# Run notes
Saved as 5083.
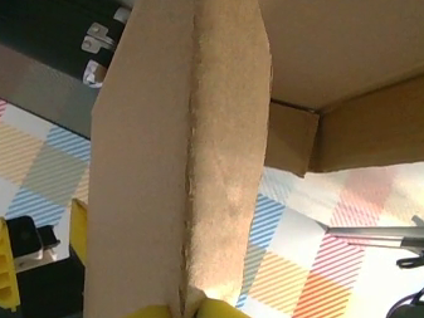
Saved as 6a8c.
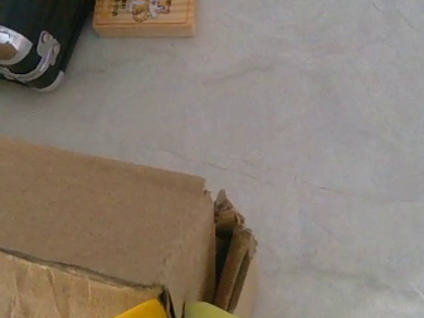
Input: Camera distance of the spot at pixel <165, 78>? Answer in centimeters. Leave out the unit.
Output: 28.8
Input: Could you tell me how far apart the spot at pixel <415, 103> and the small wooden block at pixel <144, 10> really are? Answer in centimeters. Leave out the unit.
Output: 15.7
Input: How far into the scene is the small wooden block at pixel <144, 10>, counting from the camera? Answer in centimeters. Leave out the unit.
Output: 28.3
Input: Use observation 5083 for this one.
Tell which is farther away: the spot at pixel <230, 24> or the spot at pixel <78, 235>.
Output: spot at pixel <78, 235>
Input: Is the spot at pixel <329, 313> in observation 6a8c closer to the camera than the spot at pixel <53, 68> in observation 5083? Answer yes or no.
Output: yes
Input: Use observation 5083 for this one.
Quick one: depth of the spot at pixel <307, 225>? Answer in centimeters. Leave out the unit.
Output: 91.4
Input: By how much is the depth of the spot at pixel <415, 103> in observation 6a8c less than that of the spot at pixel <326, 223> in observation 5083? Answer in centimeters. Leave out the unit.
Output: 56.8
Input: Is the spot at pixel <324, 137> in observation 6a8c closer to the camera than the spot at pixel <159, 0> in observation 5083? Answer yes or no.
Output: no
